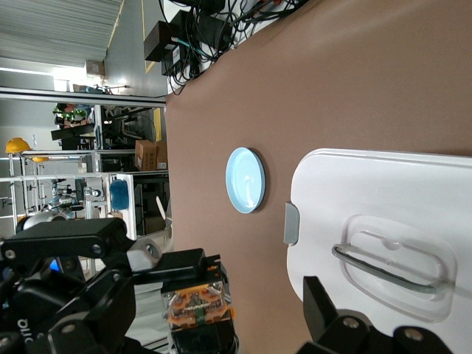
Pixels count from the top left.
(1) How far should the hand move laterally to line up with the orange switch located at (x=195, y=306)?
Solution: Left: 1.3 centimeters
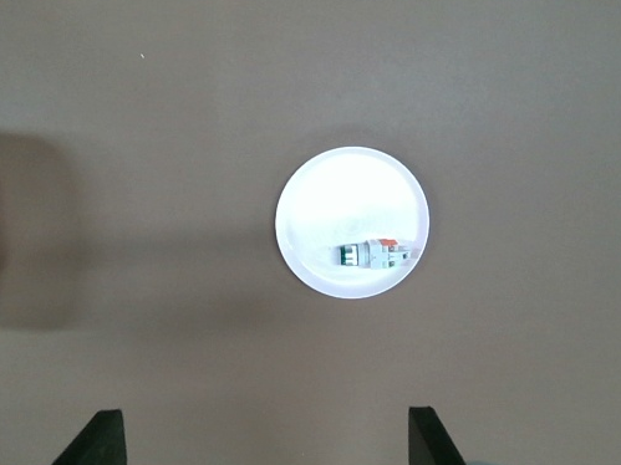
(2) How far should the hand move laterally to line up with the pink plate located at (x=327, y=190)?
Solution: Right: 5.0 centimeters
